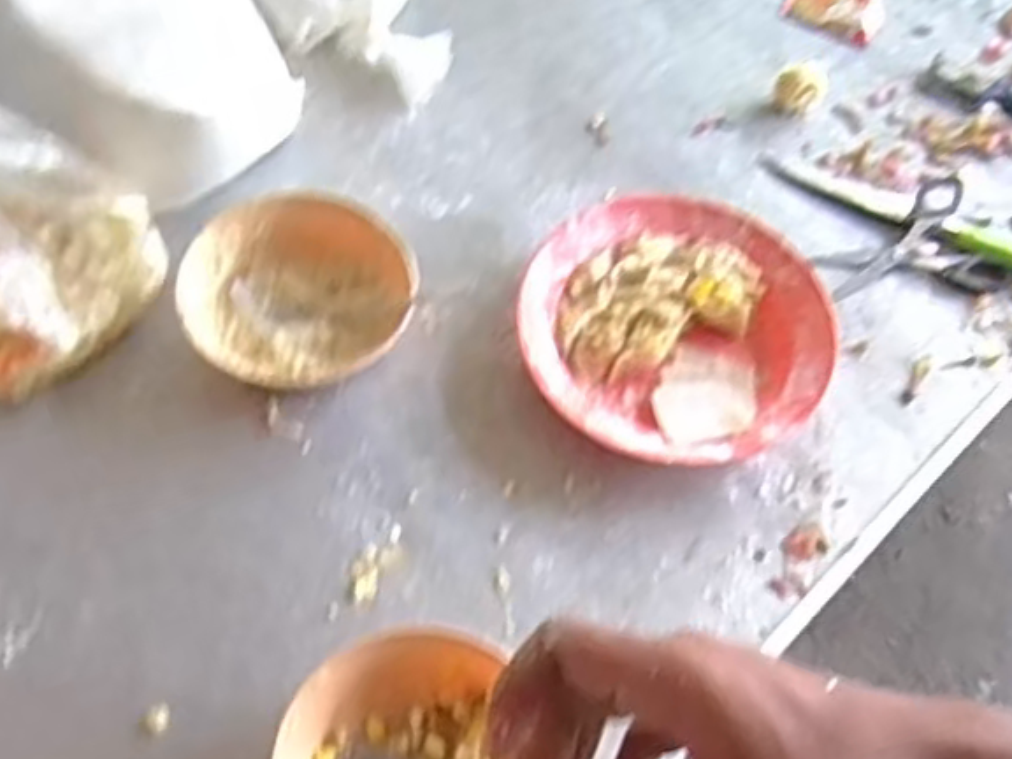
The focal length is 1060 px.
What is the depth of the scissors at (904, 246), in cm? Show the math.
Opposite edges: (811, 260), (983, 261)
Actual span across the line of sight ~ 12.9 cm
Span in pixels = sqrt((983 - 811)**2 + (261 - 260)**2) = 172 px
Distance from the camera = focal length * actual span / span in pixels = 1060 * 12.9 / 172 = 79.5 cm
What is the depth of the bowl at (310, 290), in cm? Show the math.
Opposite edges: (173, 287), (419, 287)
Actual span across the line of sight ~ 16.2 cm
Span in pixels = 419 - 173 = 246 px
Distance from the camera = focal length * actual span / span in pixels = 1060 * 16.2 / 246 = 69.8 cm
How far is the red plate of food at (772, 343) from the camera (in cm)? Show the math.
Opposite edges: (516, 330), (840, 330)
Actual span across the line of sight ~ 21.9 cm
Span in pixels = 840 - 516 = 324 px
Distance from the camera = focal length * actual span / span in pixels = 1060 * 21.9 / 324 = 71.6 cm
